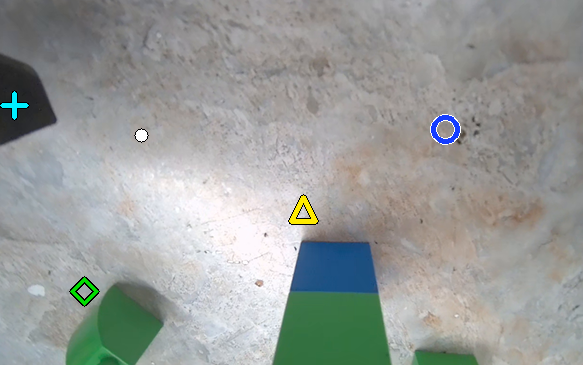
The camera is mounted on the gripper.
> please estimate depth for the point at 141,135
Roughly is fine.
145mm
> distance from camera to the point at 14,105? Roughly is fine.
112mm
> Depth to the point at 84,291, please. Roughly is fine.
172mm
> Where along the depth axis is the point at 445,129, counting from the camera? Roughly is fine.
126mm
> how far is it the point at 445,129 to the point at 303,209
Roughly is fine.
67mm
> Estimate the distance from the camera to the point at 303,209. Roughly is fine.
144mm
